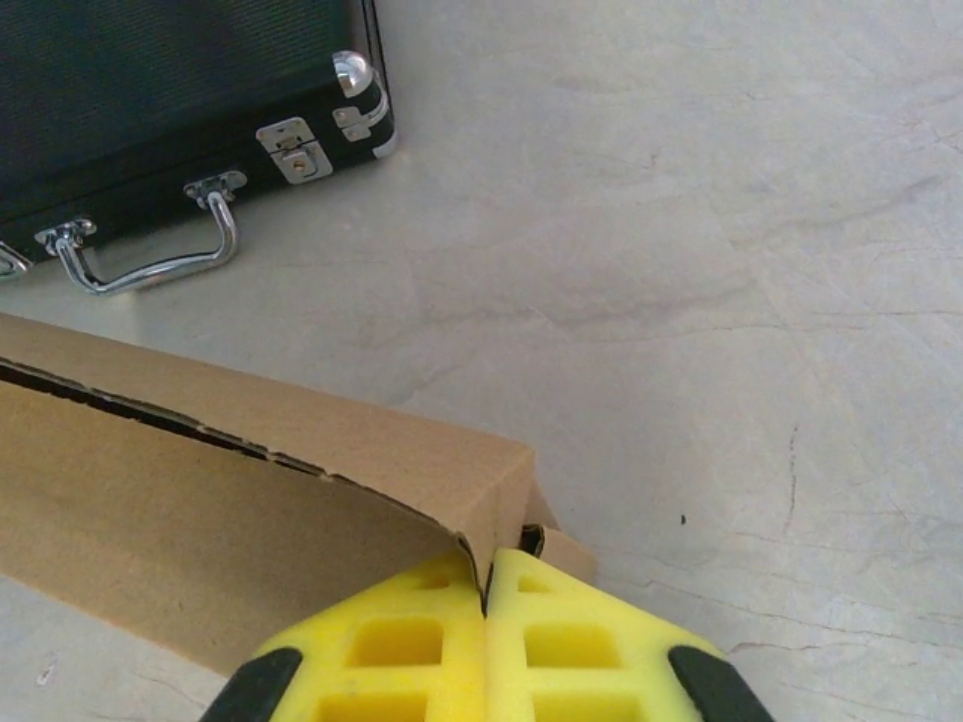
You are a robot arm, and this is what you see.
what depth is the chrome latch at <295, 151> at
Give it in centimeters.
31.3 cm from the camera.
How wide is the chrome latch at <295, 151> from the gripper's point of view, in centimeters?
About 2.5 cm, judging by the image.
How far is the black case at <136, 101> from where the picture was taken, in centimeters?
Roughly 31.0 cm from the viewpoint.
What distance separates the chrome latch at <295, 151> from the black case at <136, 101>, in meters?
roughly 0.088 m
